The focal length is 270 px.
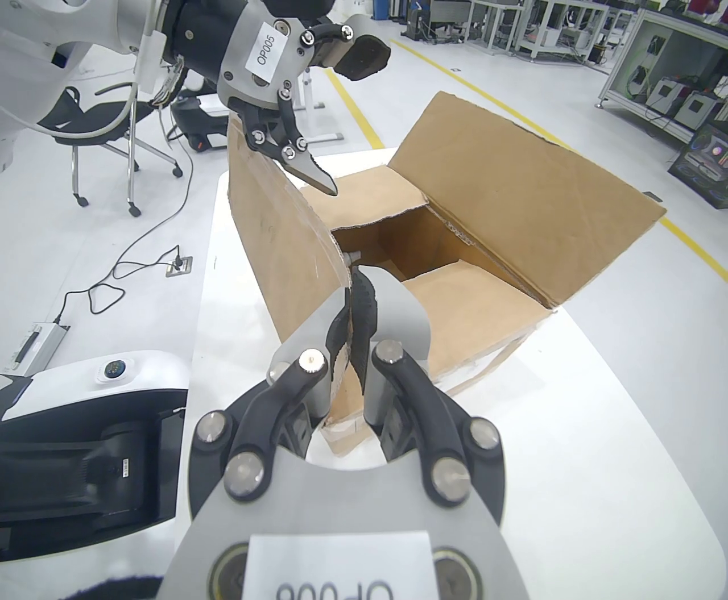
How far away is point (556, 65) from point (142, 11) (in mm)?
5128

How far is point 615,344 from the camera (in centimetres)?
103.2

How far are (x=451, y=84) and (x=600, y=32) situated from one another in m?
2.628

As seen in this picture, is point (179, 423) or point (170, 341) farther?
point (170, 341)

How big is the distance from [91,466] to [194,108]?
2082mm

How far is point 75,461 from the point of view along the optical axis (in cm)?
58.0

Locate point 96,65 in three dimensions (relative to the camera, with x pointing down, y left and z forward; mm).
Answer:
(-2873, 3216, 3075)

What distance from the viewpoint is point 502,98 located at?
255.6cm

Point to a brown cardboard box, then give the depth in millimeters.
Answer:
(511,187), 290 millimeters

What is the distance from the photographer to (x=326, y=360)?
8.6 cm

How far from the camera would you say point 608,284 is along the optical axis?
3.955ft

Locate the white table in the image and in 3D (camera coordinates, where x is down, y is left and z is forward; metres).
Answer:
[570, 455], at (0.199, -0.265, 0.310)

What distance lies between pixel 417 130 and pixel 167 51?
0.319 m

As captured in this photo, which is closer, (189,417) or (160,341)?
(189,417)

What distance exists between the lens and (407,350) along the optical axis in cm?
9.2

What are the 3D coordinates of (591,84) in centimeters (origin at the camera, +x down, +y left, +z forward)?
(-246.7, -283.8, 289.0)

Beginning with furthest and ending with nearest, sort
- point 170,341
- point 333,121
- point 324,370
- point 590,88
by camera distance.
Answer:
point 590,88 > point 333,121 > point 170,341 > point 324,370

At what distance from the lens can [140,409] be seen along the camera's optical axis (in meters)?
0.644

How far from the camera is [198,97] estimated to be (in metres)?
1.834
